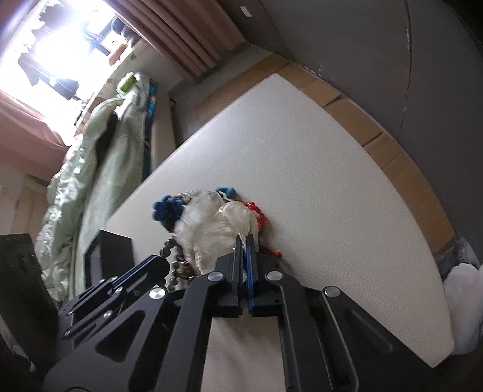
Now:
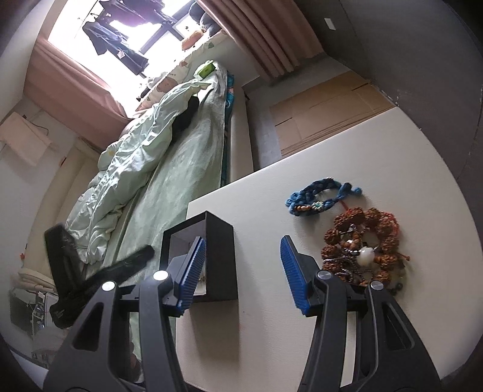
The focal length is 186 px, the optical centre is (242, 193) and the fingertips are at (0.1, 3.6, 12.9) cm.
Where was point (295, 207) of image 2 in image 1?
[157, 217]
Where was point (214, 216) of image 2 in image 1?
[109, 233]
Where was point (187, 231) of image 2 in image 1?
[96, 250]
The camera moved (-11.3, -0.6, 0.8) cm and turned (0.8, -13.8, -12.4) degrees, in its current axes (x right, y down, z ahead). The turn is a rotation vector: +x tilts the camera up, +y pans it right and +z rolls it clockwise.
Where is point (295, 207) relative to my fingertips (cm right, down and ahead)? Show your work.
Same point in image 1: (157, 217)
Lens distortion: too large to triangulate
Depth: about 21.0 cm
Right of the camera: about 6.2 cm
Down from the camera: about 1.7 cm
From the fingertips = (right, down, depth) - fingertips = (6.2, 1.7, 21.0) - (0.1, 3.6, 12.9) = (6.1, -1.9, 8.1) cm
If I closed now, would that point be between the fingertips? no
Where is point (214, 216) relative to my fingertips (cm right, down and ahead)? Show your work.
Same point in image 1: (109, 233)
Lens distortion: too large to triangulate
Depth: about 25.8 cm
Right of the camera = (x - centre x) * depth / focal length = (214 - 242) * 25.8 / 186 = -3.9 cm
Down from the camera = (y - centre y) * depth / focal length = (216 - 193) * 25.8 / 186 = 3.2 cm
From the fingertips = (right, down, depth) - fingertips = (-3.9, 3.2, 25.8) - (0.1, 3.6, 12.9) = (-4.0, -0.4, 12.9) cm
If I closed now, would that point be between the fingertips? no
